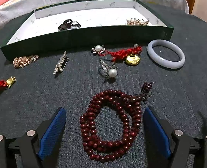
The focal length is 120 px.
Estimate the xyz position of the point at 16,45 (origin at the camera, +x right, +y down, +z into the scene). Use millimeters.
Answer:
(-149, -63, 156)

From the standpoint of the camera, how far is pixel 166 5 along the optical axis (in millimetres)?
496

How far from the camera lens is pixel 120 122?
115 mm

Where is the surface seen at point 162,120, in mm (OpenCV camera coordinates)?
(48, 30, 86)

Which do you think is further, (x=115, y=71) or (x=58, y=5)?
(x=58, y=5)

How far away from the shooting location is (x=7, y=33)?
264mm

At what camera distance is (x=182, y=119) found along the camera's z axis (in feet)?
0.363

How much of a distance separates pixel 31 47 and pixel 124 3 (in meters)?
0.297

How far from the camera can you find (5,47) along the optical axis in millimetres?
153

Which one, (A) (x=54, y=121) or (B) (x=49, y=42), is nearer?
(A) (x=54, y=121)

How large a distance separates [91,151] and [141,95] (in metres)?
0.080

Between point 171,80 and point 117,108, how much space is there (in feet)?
0.287

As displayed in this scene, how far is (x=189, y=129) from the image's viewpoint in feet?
0.335

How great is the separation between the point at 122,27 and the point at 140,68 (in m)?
0.069

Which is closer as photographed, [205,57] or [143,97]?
[143,97]

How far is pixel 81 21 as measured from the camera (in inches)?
9.93

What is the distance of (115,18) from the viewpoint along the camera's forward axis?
0.852 ft

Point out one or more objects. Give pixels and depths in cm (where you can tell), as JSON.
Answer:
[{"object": "pale bangle", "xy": [165, 56]}, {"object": "green tray", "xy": [86, 37], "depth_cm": 17.5}, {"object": "pearl ring", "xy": [109, 71]}, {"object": "coiled dark red bead necklace", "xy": [112, 128]}]
